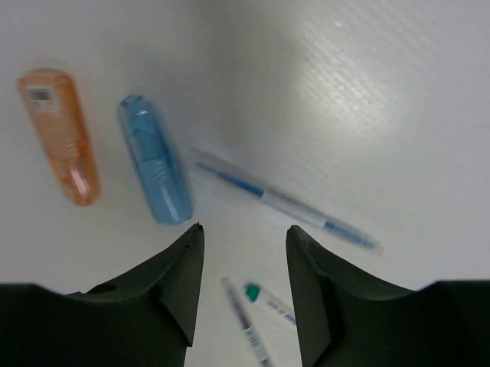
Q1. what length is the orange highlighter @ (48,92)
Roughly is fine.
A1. About 3 in

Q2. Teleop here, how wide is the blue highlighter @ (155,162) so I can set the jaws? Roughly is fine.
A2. About 1 in

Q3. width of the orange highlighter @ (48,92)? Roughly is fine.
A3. About 1 in

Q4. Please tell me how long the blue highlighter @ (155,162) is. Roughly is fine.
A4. About 3 in

